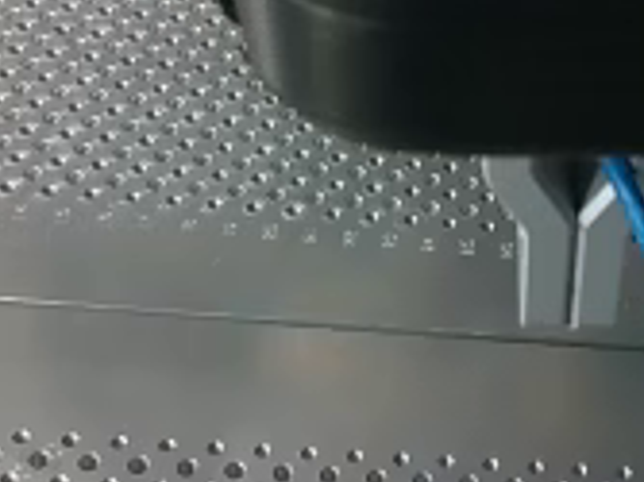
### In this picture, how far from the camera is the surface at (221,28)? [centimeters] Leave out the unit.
69.2

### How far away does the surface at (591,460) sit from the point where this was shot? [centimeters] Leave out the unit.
51.2

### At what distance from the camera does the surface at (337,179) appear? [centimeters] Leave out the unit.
61.8

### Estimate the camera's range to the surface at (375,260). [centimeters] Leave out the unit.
58.4

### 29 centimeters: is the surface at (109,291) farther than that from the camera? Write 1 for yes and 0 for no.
1

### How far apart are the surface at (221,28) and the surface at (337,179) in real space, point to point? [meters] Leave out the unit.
0.133

